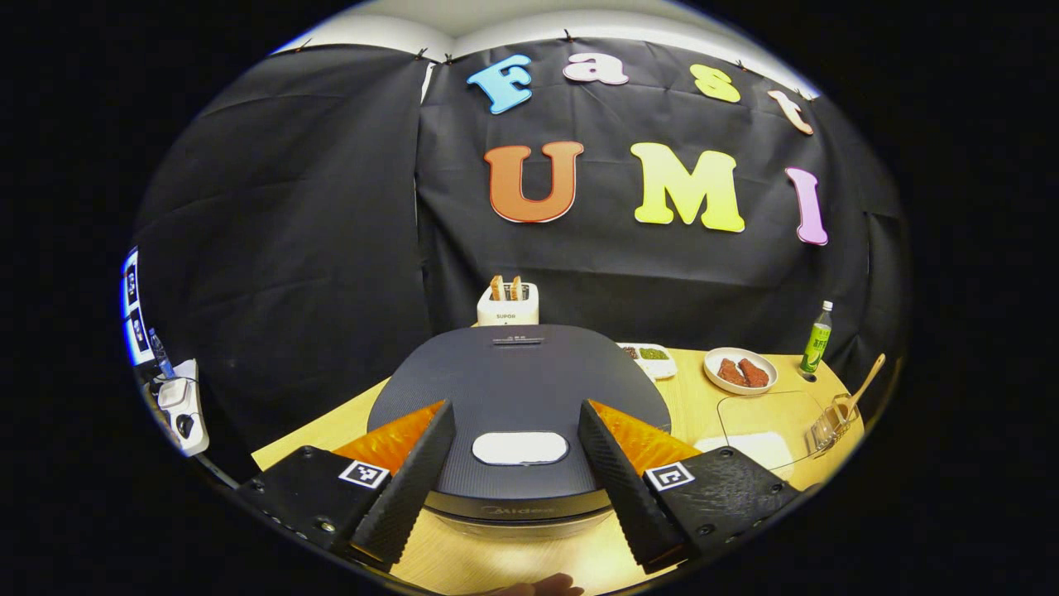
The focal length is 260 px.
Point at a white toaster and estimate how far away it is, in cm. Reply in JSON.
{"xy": [508, 305], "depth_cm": 47.1}
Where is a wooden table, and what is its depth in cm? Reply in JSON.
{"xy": [332, 422], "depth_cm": 29.1}
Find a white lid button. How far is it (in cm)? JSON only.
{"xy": [520, 448], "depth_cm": 12.4}
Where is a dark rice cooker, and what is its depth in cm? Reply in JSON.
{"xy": [518, 376], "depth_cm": 19.6}
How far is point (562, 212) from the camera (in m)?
0.687
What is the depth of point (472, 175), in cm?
73.1
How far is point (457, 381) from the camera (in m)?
0.187
